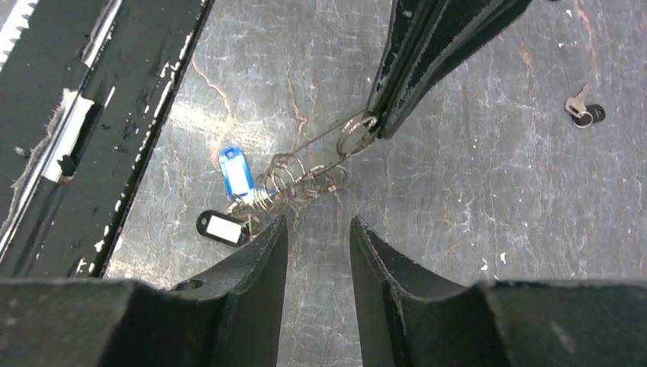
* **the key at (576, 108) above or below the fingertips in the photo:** Above.
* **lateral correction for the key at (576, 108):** Right.
